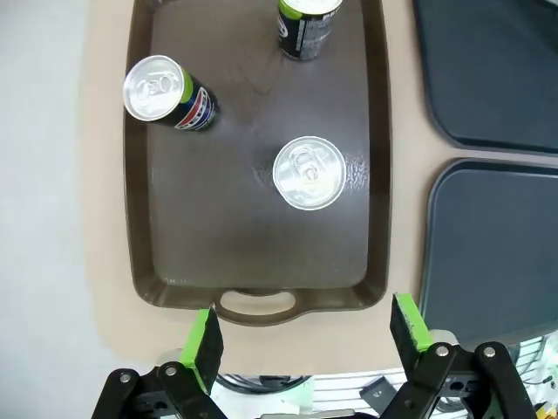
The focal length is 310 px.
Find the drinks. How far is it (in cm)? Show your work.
Position in the image: (307, 171)
Edge pixels: (272, 173), (346, 173)
Size in the image = 346 − 272 = 74 px
True size ≈ 5.2 cm
Depth = focal length × true size ÷ size in the image = 310 × 5.2 ÷ 74 = 21.8 cm
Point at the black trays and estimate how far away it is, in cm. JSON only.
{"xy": [488, 253], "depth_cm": 35.1}
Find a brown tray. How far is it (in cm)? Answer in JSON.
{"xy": [262, 307], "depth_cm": 35.2}
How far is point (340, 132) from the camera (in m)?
0.324
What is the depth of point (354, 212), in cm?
34.0
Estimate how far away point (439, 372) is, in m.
0.081
